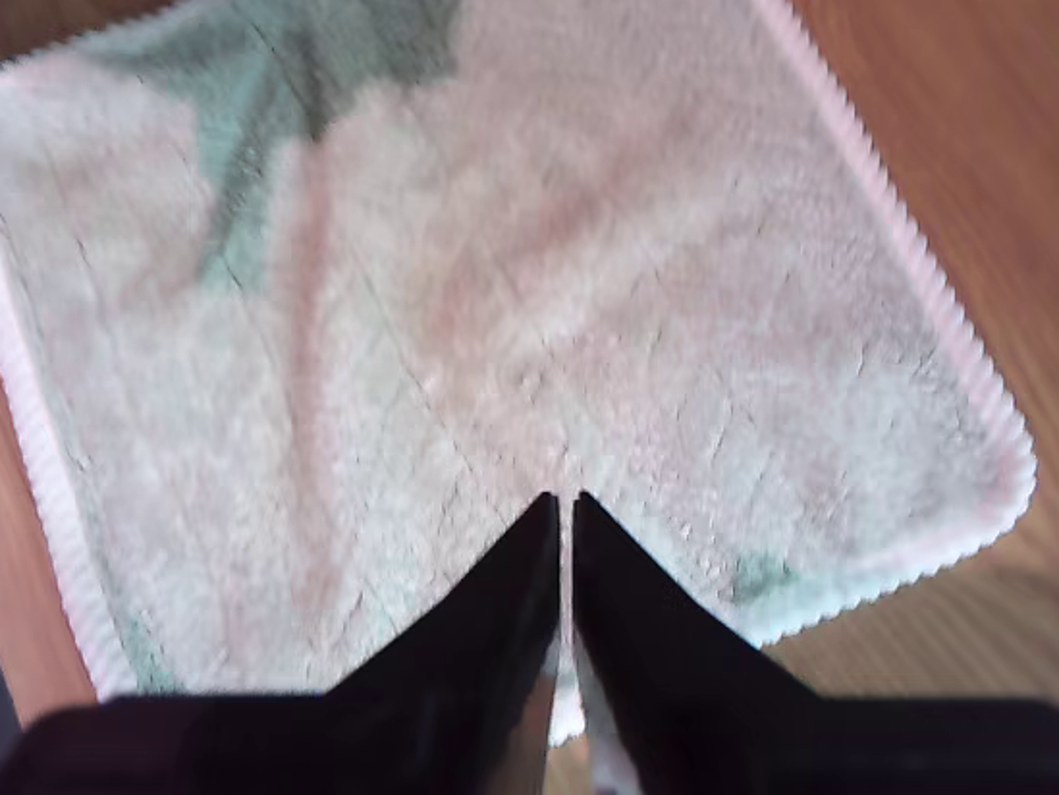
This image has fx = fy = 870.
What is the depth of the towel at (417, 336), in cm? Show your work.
Actual size ≈ 28.5 cm
Edges: (31, 485), (877, 160)
Apparent size = √((877 - 31)² + (485 - 160)²) = 906 px
Distance from the camera = focal length · actual size / apparent size = 870 · 28.5 / 906 = 27.4 cm
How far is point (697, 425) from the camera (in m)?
0.265
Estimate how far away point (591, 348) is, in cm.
27.2
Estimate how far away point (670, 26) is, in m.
0.297
